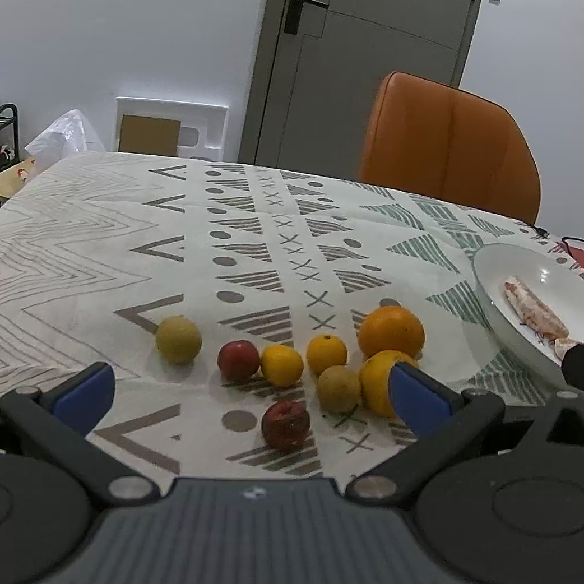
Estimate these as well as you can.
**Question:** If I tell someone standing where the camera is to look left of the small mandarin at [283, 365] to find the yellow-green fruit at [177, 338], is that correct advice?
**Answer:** yes

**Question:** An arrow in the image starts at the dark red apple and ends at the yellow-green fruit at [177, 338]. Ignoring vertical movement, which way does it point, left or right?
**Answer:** left

